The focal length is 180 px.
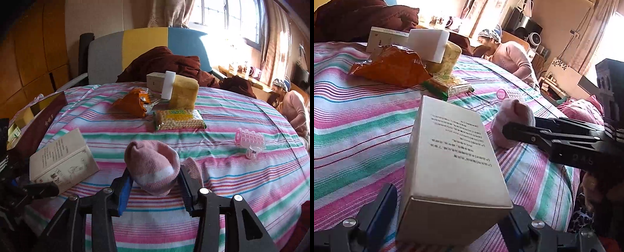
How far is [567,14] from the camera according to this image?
91.20 inches

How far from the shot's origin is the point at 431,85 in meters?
0.283

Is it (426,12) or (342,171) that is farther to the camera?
(426,12)

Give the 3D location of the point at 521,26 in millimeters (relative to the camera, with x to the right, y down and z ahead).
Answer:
(799, -1433, 2272)

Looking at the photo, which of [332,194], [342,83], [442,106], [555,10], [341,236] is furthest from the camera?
[555,10]

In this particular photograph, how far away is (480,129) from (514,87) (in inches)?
19.20

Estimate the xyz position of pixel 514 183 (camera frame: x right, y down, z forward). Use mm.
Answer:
(49, 59, 182)

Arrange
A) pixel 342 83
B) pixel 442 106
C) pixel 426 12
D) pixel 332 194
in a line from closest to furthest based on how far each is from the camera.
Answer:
pixel 332 194
pixel 442 106
pixel 342 83
pixel 426 12

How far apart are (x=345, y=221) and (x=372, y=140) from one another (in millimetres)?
92

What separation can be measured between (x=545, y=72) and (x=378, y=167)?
3.084m

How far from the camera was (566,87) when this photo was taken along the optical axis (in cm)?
258.1

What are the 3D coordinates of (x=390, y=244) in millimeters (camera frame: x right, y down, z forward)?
(-44, 69, 81)

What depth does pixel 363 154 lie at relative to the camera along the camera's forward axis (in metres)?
0.125

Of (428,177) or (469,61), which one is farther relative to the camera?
(469,61)

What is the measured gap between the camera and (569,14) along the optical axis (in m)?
2.304

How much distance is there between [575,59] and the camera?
243.7 centimetres

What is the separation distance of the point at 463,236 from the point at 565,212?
0.565ft

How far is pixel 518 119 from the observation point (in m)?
0.200

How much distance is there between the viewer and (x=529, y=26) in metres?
2.371

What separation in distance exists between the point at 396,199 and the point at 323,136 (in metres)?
0.085

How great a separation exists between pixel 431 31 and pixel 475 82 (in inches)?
7.13

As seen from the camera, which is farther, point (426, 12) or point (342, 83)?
point (426, 12)

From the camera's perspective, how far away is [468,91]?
0.349 metres
